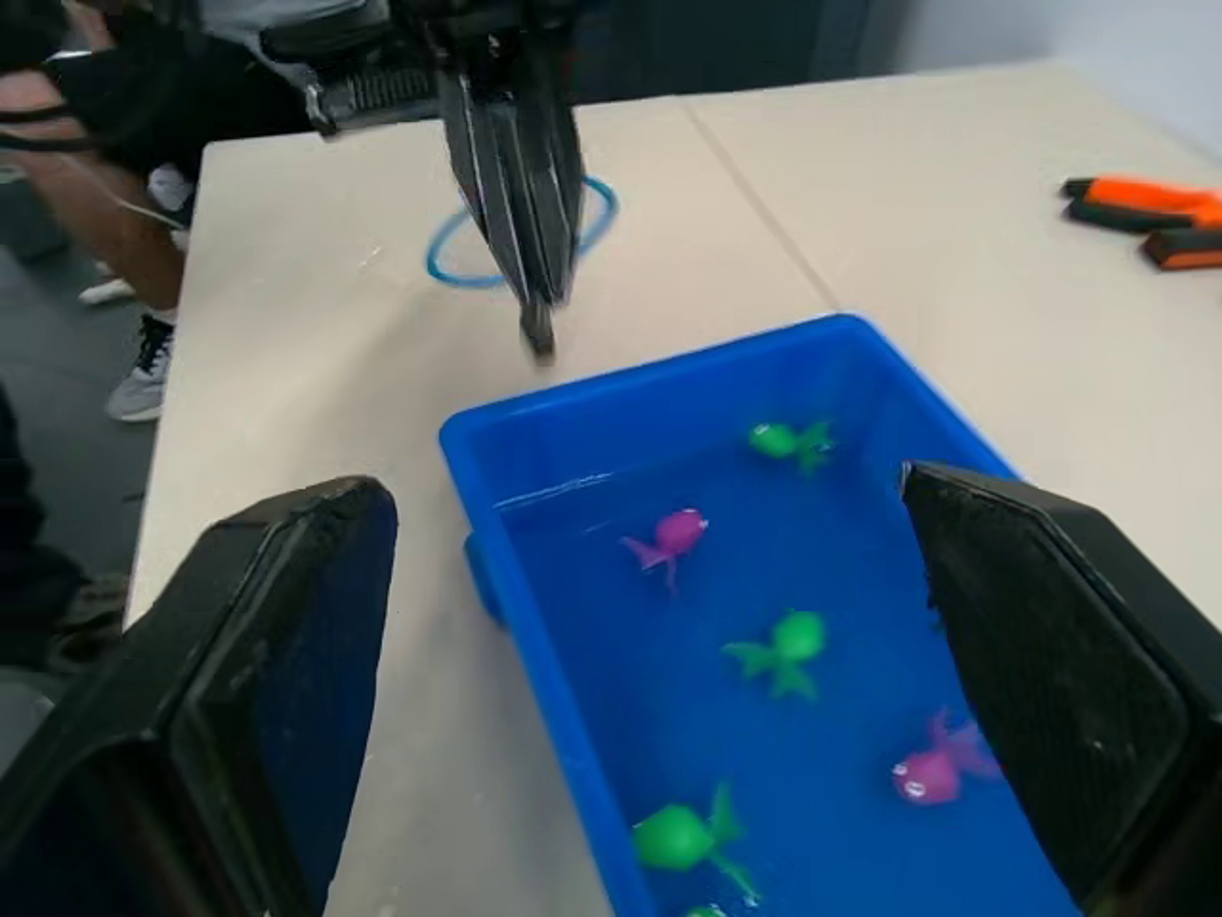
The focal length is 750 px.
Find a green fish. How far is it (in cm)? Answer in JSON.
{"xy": [799, 639], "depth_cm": 29.4}
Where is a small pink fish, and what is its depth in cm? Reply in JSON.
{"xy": [680, 530], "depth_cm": 32.7}
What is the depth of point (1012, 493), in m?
0.08
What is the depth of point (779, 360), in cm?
32.6
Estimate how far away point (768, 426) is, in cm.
35.3
